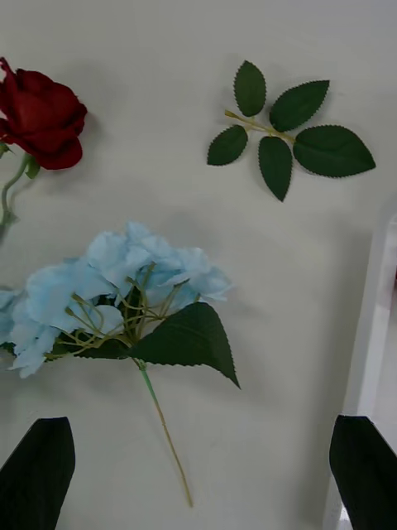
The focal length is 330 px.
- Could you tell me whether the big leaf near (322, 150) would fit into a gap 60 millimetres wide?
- Yes
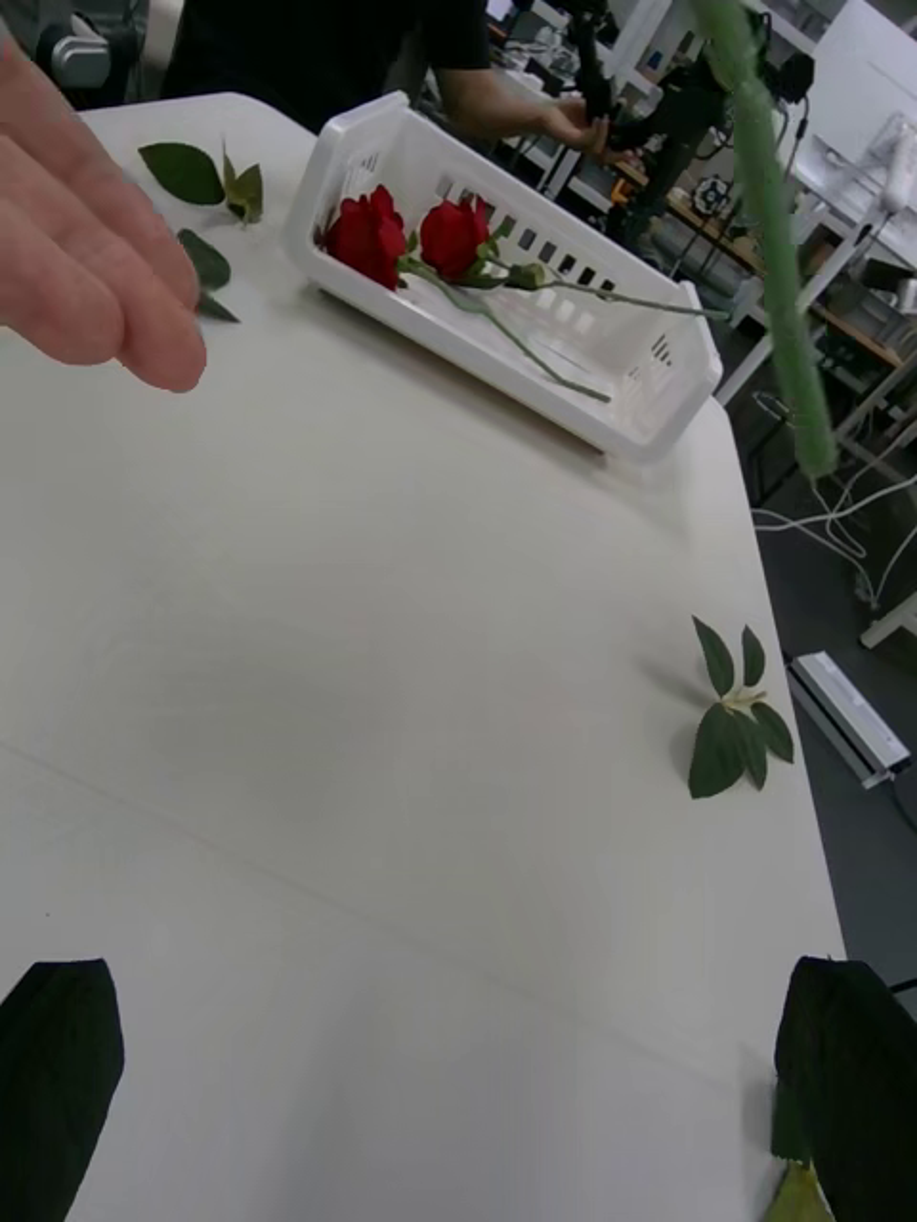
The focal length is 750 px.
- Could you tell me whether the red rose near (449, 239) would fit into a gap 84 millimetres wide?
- Yes
